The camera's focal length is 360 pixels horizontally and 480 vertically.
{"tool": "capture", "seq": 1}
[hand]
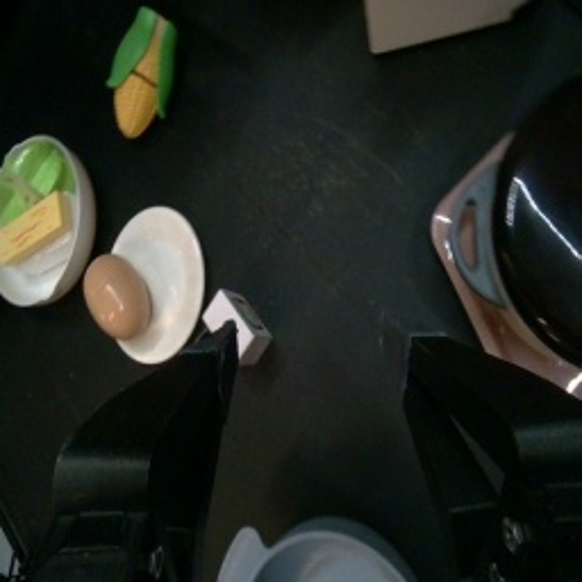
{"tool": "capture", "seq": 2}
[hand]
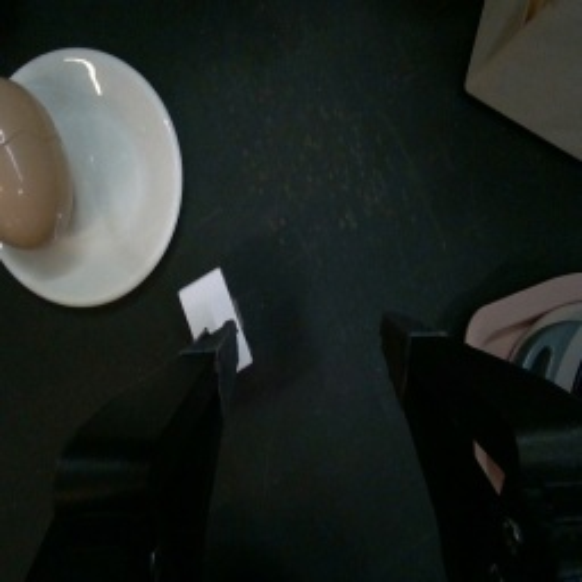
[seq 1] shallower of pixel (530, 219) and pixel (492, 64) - pixel (530, 219)
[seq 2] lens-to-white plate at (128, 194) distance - 19.0 cm
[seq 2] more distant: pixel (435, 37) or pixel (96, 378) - pixel (435, 37)
